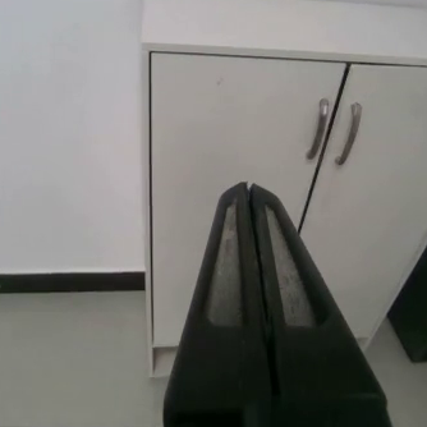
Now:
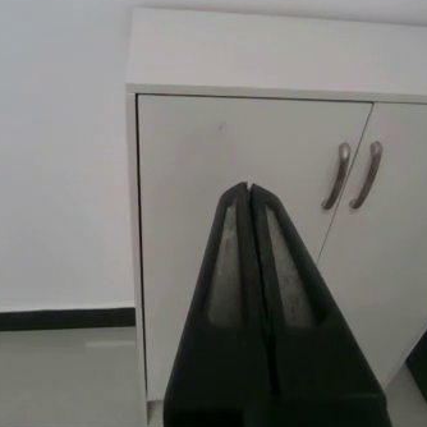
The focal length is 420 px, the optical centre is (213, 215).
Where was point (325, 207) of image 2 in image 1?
[308, 157]
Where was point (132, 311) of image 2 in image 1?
[142, 275]
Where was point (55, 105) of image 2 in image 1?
[74, 77]
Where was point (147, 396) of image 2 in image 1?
[154, 342]
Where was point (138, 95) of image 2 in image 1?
[152, 53]
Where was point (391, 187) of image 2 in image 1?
[367, 141]
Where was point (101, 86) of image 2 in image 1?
[115, 59]
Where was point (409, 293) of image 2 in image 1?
[388, 244]
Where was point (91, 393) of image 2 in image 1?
[102, 346]
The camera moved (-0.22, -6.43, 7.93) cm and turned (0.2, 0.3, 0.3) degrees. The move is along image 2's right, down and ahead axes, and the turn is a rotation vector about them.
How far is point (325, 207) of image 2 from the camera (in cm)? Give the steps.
Match in image 1: (308, 157)
Lens distortion: small
Corrected for the turn = (308, 157) rotated by (-0.2, -0.3, -0.3) degrees = (305, 158)
Disparity in y = 158 - 207 = -49 px
Pixels from centre = 158 - 215 = -57 px
Depth = (focal length * move down - pixels from centre * move ahead) / disparity = (420 * (-6.43) - (-57) * 7.93) / (-49) = (-2700.6 - (-452.01)) / (-49) = -2248.59 / (-49) = 45.9 cm
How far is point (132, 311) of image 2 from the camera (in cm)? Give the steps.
Match in image 1: (142, 275)
Lens distortion: small
Corrected for the turn = (142, 275) rotated by (-0.2, -0.3, -0.3) degrees = (140, 277)
Disparity in y = 277 - 311 = -34 px
Pixels from centre = 277 - 215 = 62 px
Depth = (focal length * move down - pixels from centre * move ahead) / disparity = (420 * (-6.43) - 62 * 7.93) / (-34) = (-2700.6 - 491.66) / (-34) = -3192.26 / (-34) = 93.9 cm
